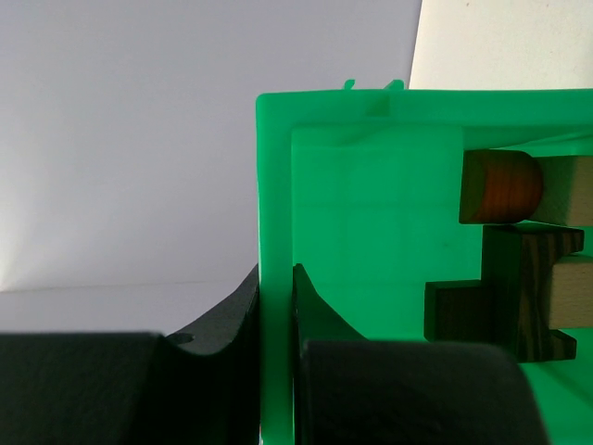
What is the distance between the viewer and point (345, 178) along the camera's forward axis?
0.19 meters

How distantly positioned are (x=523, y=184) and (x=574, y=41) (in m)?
0.14

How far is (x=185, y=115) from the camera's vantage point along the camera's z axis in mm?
558

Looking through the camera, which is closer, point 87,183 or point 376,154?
point 376,154

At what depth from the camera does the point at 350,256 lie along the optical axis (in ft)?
0.63

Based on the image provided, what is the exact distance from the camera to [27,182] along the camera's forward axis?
61.8 cm

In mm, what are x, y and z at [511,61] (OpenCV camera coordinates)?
(170, -128, 281)

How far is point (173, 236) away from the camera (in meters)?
0.71

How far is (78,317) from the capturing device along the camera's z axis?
27.67 inches

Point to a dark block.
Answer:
[528,287]

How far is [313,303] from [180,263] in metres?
0.70

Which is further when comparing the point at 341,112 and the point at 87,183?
the point at 87,183

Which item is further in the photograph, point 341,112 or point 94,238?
point 94,238

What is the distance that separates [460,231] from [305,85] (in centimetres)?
40.6

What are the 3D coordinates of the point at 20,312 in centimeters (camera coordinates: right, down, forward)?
(-53.9, 17.3, 70.4)

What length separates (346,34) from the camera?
0.49 metres

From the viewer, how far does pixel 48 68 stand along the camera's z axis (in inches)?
19.85

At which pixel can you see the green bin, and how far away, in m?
(371, 232), 0.191 m

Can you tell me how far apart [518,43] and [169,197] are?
55.8 cm
